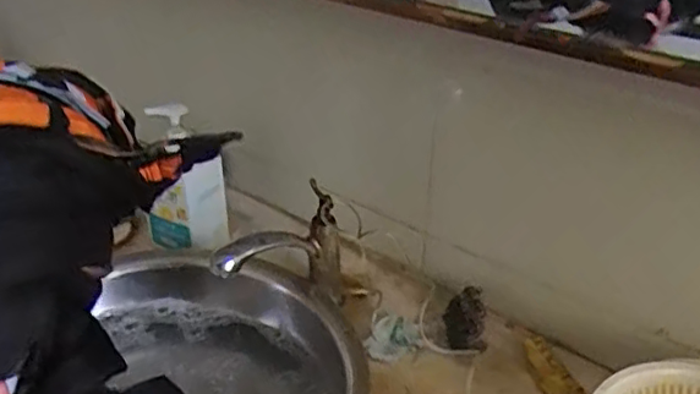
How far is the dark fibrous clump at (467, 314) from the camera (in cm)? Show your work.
Opposite edges: (466, 286), (467, 349)
True size ~ 6.2 cm
Size in pixels = sqrt((467 - 466)**2 + (349 - 286)**2) = 63 px
Focal length ~ 700 px
Distance = focal length * true size / size in pixels = 700 * 6.2 / 63 = 68.9 cm
